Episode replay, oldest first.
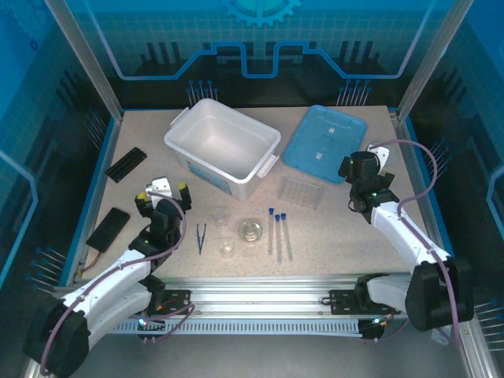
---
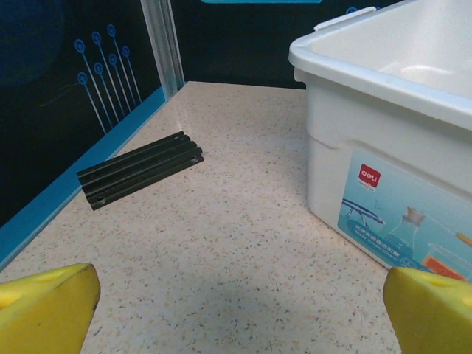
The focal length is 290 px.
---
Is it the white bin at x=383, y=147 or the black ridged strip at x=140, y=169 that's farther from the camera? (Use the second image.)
the black ridged strip
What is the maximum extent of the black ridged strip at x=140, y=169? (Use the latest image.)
approximately 14.9 centimeters
